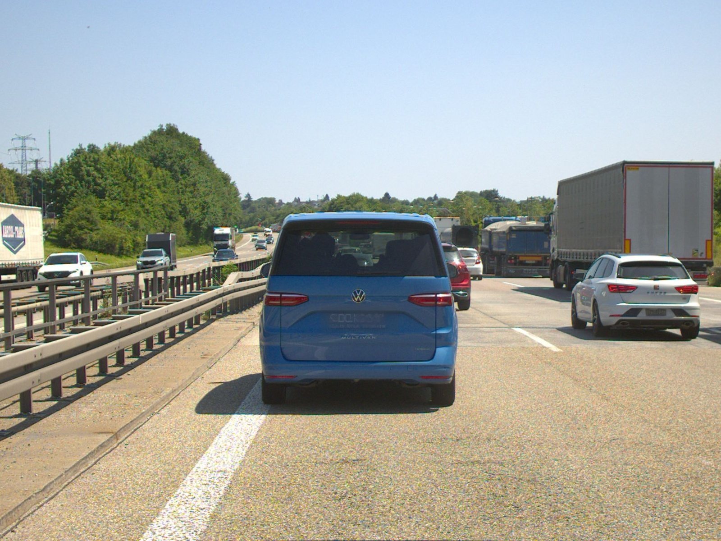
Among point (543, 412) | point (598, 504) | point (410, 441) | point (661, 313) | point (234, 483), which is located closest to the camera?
point (598, 504)

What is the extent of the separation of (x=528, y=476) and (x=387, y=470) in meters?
0.98

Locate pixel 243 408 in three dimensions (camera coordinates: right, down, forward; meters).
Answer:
(-1.12, 1.30, 14.71)

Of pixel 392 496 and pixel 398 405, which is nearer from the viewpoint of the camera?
pixel 392 496

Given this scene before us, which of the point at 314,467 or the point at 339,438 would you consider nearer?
the point at 314,467

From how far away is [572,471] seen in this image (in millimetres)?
10641

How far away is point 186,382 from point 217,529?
7993 mm

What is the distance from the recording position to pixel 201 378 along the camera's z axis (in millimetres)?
17345

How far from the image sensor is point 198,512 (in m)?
8.99

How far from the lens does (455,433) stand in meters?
12.8

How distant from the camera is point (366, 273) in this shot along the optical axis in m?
14.0

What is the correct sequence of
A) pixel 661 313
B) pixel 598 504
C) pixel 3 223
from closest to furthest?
1. pixel 598 504
2. pixel 661 313
3. pixel 3 223

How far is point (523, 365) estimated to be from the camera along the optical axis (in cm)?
1996

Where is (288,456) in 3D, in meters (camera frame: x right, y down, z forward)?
(-0.54, 1.38, 11.51)

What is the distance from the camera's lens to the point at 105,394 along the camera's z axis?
49.5 ft

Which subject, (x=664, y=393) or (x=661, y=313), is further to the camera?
(x=661, y=313)

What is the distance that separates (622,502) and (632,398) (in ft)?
21.6

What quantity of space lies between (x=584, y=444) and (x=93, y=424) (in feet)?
13.2

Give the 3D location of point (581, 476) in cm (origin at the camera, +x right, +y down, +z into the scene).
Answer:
(150, 138, 1043)

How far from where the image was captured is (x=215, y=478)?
10260 millimetres

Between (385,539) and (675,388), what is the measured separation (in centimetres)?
944

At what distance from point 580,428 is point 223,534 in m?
5.57

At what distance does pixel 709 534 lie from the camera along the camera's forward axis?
831 cm
